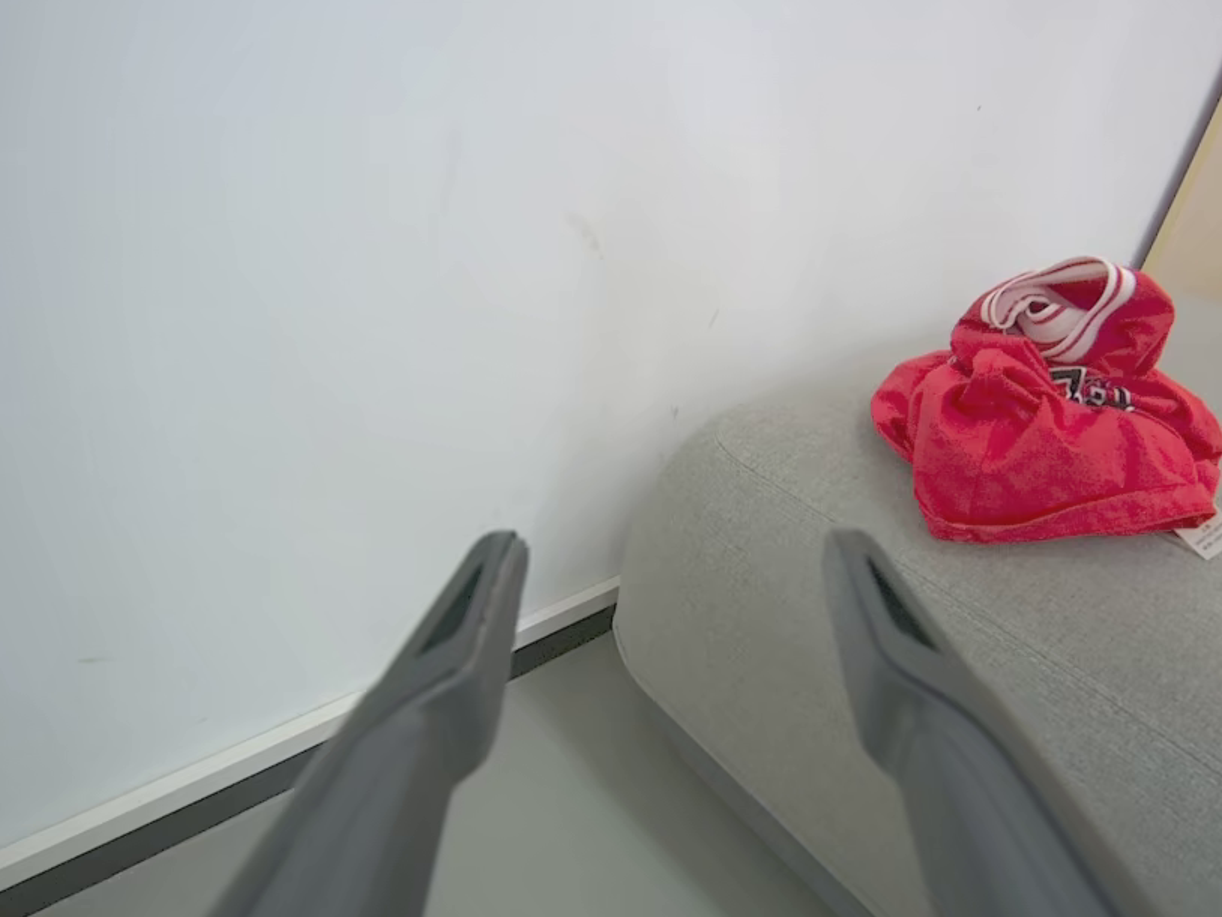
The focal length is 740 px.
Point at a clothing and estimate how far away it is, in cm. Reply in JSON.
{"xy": [1053, 435], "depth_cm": 39.8}
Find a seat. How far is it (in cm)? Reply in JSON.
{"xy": [1195, 706], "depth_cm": 35.0}
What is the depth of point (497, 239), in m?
0.489
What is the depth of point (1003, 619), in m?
0.400
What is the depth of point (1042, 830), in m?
0.060
